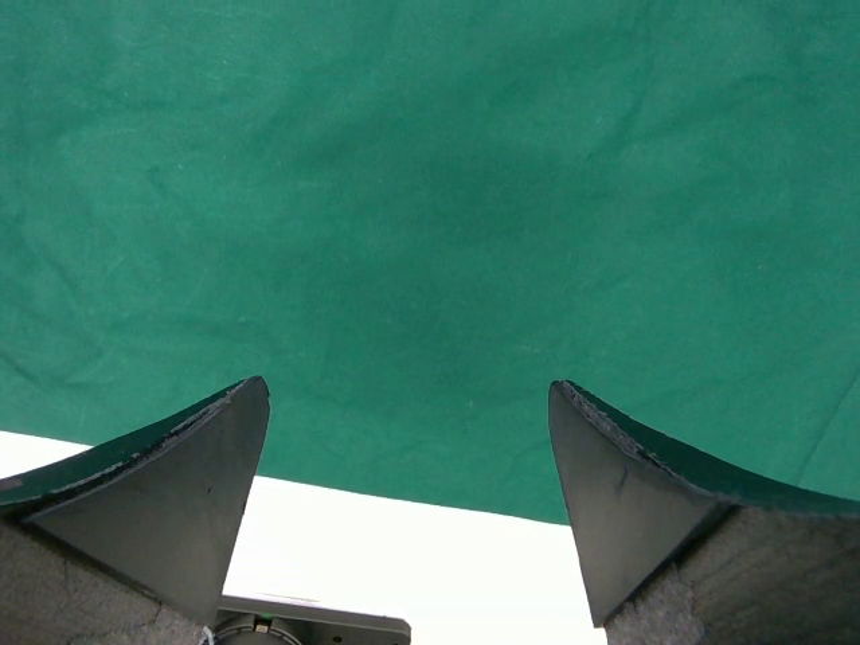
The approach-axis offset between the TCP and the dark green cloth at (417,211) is 12.8 cm.
